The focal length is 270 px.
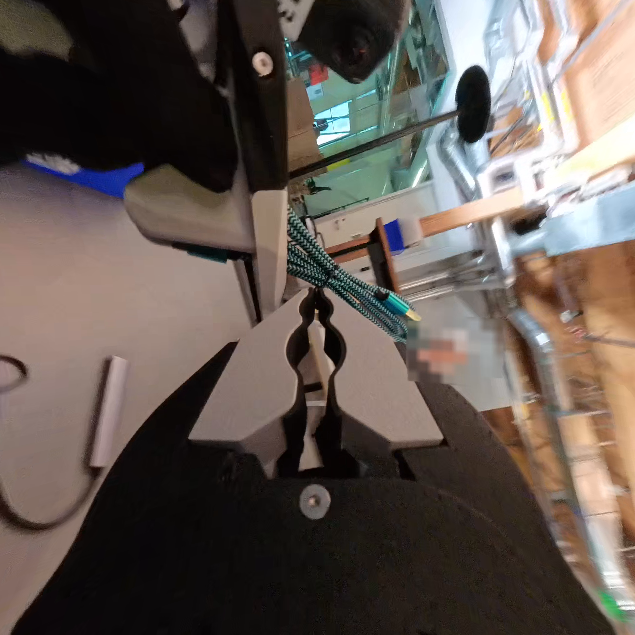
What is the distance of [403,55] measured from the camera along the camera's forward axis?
449.5 centimetres

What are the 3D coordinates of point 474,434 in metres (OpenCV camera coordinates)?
(0.039, 0.029, 0.066)

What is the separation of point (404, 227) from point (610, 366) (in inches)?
113.39

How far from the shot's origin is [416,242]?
1747 mm

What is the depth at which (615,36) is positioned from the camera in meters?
2.159

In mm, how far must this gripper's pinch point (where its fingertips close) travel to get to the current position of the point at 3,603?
287

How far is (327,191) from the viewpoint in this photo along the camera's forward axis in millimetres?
4616

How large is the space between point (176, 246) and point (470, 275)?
451.0cm

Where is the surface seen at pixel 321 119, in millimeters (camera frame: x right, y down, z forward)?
(75, -3588, 4829)

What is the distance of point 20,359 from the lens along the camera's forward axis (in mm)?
215

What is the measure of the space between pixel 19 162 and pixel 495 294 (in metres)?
4.938

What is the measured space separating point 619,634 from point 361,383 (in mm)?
5595

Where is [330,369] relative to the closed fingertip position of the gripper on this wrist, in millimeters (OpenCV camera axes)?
(25, 120, 386)

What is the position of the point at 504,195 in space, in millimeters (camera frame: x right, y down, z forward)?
(1824, -1191, 2603)

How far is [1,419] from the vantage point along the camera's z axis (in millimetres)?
196

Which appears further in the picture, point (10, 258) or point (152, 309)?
point (152, 309)

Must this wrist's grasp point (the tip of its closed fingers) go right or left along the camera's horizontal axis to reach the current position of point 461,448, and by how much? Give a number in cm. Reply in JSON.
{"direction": "right", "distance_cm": 3.3}

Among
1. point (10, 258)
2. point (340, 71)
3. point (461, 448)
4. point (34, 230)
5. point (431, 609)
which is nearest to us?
point (431, 609)

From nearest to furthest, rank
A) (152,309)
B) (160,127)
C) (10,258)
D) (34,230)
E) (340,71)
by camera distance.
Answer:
1. (160,127)
2. (340,71)
3. (10,258)
4. (34,230)
5. (152,309)

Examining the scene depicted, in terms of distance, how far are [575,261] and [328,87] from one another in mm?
4922

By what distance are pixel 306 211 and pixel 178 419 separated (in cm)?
518.0

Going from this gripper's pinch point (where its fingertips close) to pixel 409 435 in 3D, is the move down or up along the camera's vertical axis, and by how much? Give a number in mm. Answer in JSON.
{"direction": "down", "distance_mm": 44}

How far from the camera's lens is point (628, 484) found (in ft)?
10.128

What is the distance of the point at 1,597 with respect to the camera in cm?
17.3

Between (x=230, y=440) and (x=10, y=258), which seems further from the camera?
(x=10, y=258)

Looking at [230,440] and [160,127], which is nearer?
[230,440]

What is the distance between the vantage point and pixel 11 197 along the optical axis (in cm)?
23.9
